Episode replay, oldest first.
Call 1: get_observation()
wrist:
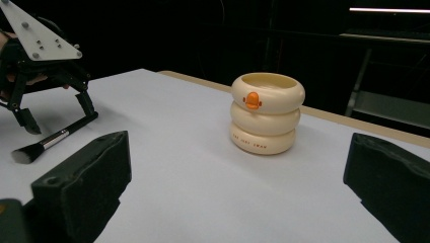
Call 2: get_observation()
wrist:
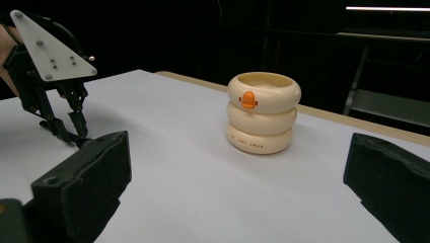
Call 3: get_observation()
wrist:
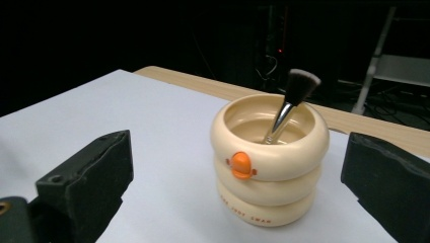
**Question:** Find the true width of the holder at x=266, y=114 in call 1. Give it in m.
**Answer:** 0.094 metres

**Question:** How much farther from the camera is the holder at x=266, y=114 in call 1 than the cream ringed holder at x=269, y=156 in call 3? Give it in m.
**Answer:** 0.129 metres

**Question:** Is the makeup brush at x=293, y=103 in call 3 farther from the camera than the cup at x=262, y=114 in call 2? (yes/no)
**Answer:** no

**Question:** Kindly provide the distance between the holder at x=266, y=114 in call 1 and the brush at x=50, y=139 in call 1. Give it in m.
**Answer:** 0.313 metres

